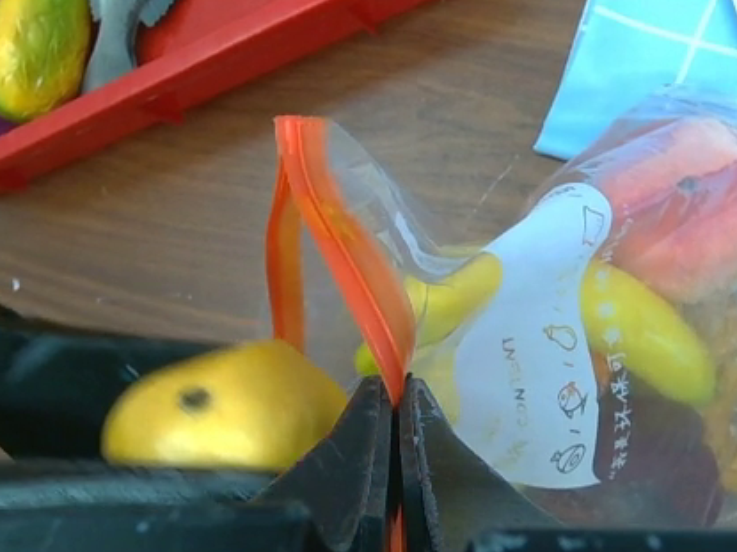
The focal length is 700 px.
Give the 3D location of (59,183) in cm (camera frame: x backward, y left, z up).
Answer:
(-52.4, 22.6, 6.7)

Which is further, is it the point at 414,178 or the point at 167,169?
the point at 167,169

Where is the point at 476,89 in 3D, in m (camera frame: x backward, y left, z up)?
(-0.398, -0.062, 0.105)

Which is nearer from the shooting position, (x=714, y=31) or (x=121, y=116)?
(x=714, y=31)

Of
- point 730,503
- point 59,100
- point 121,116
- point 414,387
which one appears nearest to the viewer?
point 414,387

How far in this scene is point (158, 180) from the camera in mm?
488

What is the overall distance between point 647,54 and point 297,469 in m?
0.337

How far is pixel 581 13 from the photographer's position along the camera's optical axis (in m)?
0.376

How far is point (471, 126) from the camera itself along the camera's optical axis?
1.309 feet

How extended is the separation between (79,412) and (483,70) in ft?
0.968

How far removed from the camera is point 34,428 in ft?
0.627

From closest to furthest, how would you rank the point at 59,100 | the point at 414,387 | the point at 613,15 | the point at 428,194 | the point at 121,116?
the point at 414,387
the point at 613,15
the point at 428,194
the point at 121,116
the point at 59,100

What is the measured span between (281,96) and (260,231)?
86mm

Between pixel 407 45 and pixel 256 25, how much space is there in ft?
0.314

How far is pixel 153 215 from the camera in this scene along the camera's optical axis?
48.8 centimetres

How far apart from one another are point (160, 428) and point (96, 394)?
0.145 feet

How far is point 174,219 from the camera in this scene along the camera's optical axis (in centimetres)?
48.1

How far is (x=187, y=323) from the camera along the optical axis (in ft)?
1.559

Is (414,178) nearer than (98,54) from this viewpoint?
Yes

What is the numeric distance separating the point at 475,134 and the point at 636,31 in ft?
0.325

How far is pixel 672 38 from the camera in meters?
0.353

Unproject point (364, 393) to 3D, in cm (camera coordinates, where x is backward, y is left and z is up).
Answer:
(-13.2, 0.1, -2.2)

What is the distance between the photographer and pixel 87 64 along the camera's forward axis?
48.7 centimetres
